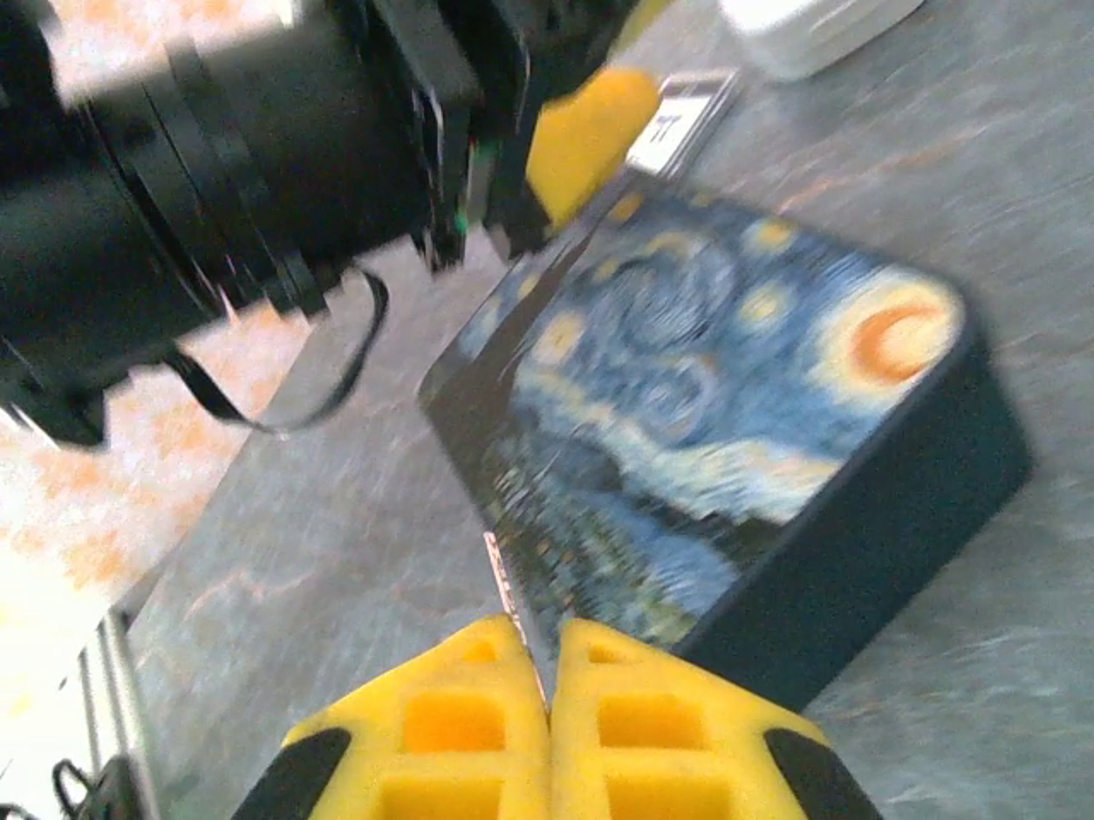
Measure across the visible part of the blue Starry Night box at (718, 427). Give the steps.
Actual size ≈ 12.9 cm
Edge pixels: (529, 619), (885, 258)
Size in the image = √((885 - 529)² + (619 - 258)²) = 507 px
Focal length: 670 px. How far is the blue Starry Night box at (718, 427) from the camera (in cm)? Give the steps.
Distance = focal length × actual size / size in the image = 670 × 12.9 / 507 = 17.0 cm
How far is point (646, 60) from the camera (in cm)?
44.8
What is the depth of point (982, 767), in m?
0.16
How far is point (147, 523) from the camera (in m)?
0.64
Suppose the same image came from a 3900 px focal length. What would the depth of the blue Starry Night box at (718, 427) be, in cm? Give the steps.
Distance = focal length × actual size / size in the image = 3900 × 12.9 / 507 = 99.2 cm
